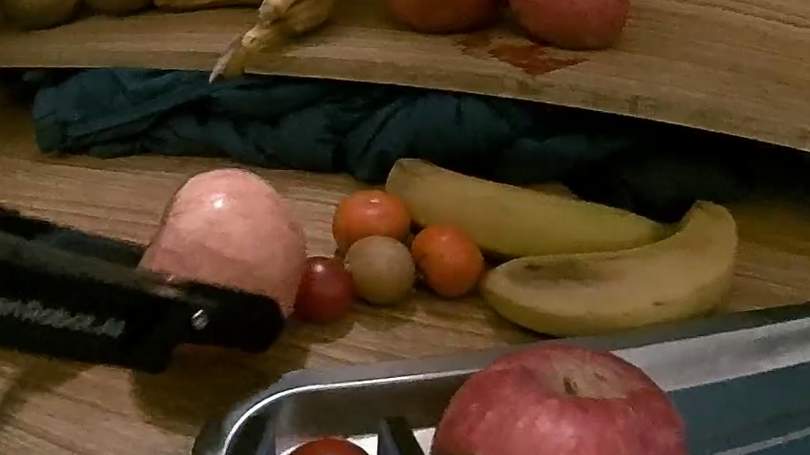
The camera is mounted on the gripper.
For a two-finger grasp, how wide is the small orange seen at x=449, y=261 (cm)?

Approximately 3.0 cm.

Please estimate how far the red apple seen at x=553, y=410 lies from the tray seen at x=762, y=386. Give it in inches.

It's about 5.0 in.

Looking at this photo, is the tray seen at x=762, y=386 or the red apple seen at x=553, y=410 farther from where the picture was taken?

Looks like the tray.

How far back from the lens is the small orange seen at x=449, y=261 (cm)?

The depth is 25.4 cm.

